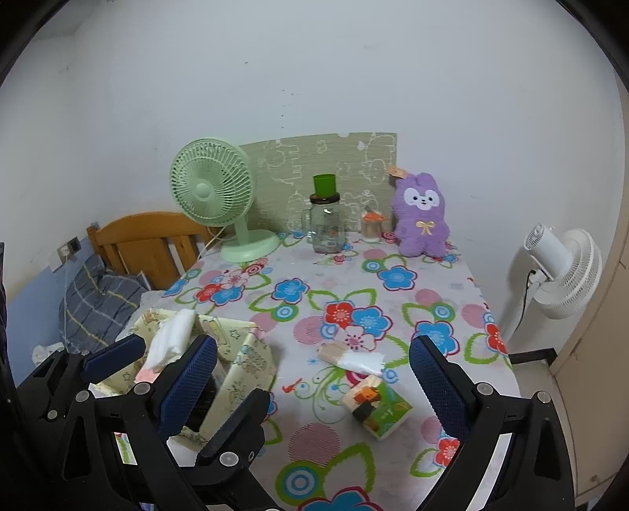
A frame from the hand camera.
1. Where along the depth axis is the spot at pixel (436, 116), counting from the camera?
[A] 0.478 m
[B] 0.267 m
[A]
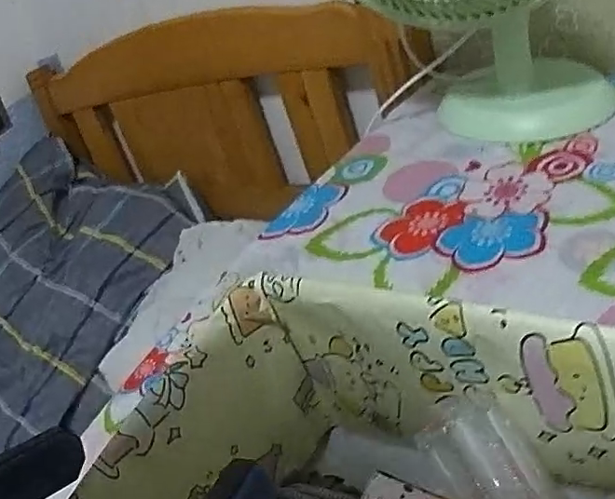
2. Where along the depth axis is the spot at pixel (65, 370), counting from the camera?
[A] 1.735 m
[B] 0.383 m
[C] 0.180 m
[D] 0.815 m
[D]
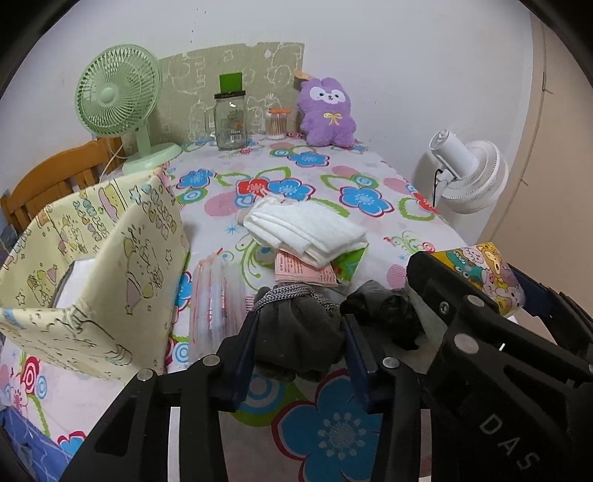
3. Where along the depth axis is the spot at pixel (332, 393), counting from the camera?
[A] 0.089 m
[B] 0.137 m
[B]
